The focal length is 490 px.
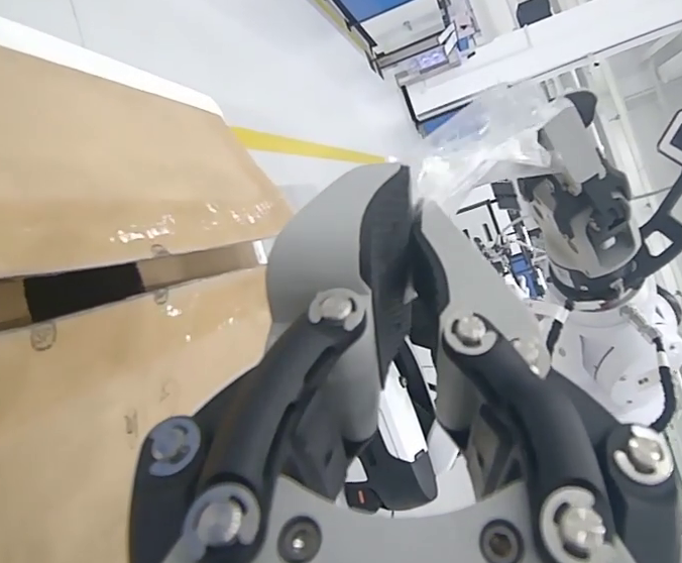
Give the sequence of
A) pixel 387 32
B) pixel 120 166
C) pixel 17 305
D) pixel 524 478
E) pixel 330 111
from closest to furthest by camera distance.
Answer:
pixel 524 478
pixel 17 305
pixel 120 166
pixel 330 111
pixel 387 32

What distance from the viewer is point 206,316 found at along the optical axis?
0.867 feet

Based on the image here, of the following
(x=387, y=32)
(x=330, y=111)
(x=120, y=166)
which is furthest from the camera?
(x=387, y=32)

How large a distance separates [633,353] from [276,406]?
336 mm

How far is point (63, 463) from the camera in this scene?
18.0 cm

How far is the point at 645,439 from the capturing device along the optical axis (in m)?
0.071

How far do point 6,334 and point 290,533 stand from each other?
0.132 m

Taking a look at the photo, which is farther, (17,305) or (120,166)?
(120,166)

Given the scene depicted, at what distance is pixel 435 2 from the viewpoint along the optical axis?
174.79 inches

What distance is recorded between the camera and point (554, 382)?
8.0cm

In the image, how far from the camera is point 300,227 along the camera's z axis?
11.1 cm

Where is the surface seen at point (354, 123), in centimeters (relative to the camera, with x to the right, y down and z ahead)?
(11.0, -129.0, 383.2)

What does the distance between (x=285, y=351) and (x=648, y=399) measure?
1.141 feet

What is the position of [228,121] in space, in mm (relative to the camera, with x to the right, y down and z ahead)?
(-472, -668, 1998)

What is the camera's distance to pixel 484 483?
0.285ft

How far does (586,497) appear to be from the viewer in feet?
0.205

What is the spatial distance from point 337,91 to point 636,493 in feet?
12.773

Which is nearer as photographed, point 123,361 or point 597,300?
point 123,361

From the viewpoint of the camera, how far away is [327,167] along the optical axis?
3.063 meters

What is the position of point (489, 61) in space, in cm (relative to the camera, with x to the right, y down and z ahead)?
(175.8, -260.7, 527.1)

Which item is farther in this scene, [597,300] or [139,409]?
[597,300]

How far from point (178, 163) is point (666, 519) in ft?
0.920

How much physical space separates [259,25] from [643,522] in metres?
2.914
